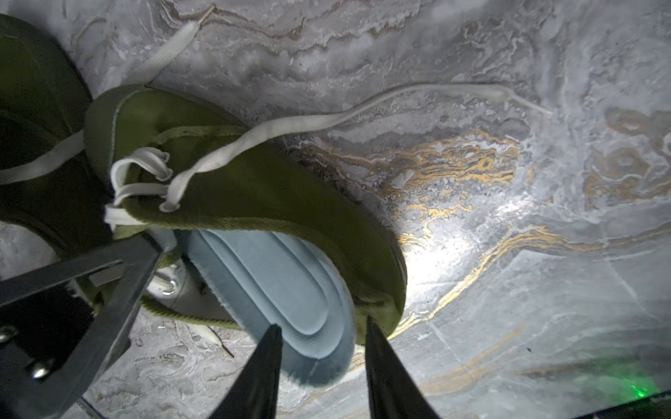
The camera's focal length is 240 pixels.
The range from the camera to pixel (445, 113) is 144 millimeters.
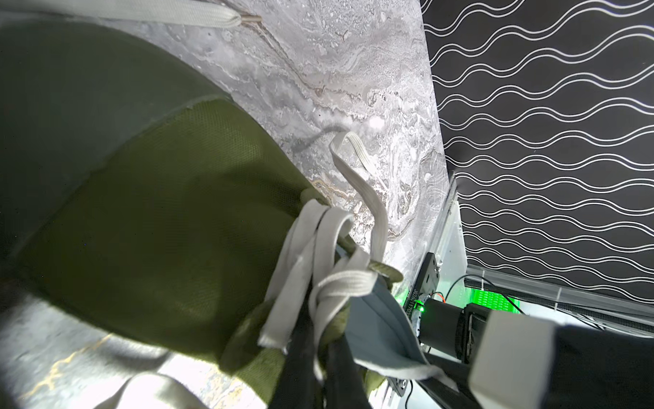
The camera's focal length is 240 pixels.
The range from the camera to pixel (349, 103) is 231 millimeters.
